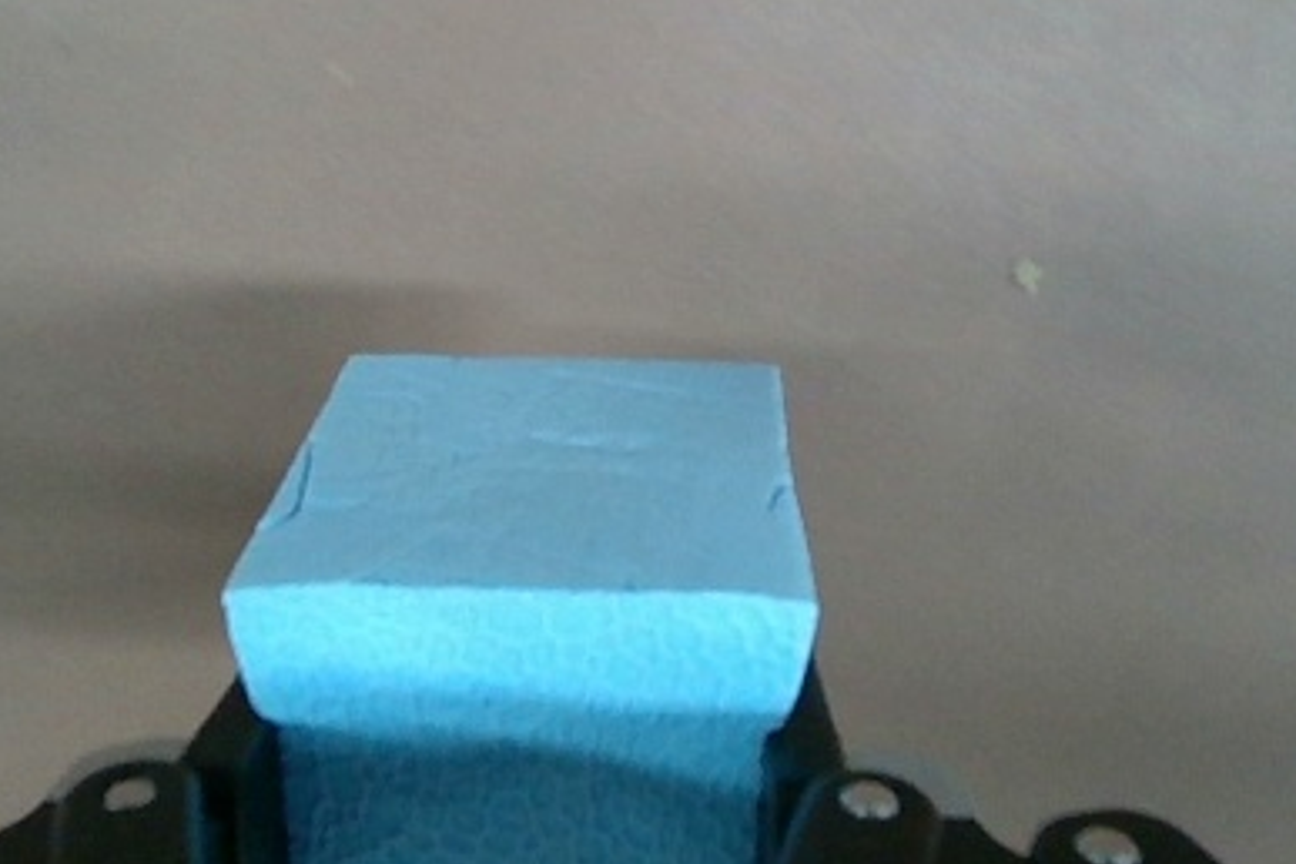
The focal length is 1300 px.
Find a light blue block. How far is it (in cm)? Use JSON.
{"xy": [524, 601], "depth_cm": 12.0}
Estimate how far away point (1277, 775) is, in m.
0.296
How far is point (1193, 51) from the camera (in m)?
0.269
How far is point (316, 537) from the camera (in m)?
0.127
